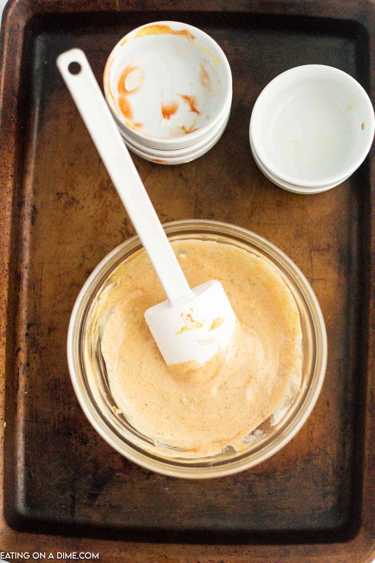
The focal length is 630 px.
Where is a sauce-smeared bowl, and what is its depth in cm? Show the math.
Pixel: (117, 420)
Edge pixels: (76, 393), (324, 327)
Span in the image = sqrt((324 - 76)^2 + (393 - 327)^2) = 257 px
Physical span ≈ 19.6 cm
Depth = focal length * physical span / span in the image = 630 * 19.6 / 257 = 48.0 cm
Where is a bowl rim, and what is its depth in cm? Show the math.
Pixel: (172, 462)
Edge pixels: (161, 473), (235, 225)
Span in the image = sqrt((235 - 161)^2 + (473 - 225)^2) = 259 px
Physical span ≈ 19.4 cm
Depth = focal length * physical span / span in the image = 630 * 19.4 / 259 = 47.2 cm
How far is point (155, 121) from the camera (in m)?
0.478
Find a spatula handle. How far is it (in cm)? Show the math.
Pixel: (122, 170)
Edge pixels: (67, 52), (180, 297)
Span in the image = sqrt((180 - 67)^2 + (297 - 52)^2) = 270 px
Physical span ≈ 17.4 cm
Depth = focal length * physical span / span in the image = 630 * 17.4 / 270 = 40.6 cm
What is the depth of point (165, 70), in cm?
48.4
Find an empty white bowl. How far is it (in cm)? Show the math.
Pixel: (167, 87)
Edge pixels: (152, 23), (182, 149)
Span in the image = sqrt((182 - 152)^2 + (149 - 23)^2) = 130 px
Physical span ≈ 9.7 cm
Depth = focal length * physical span / span in the image = 630 * 9.7 / 130 = 47.0 cm
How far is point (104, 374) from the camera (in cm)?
49.8
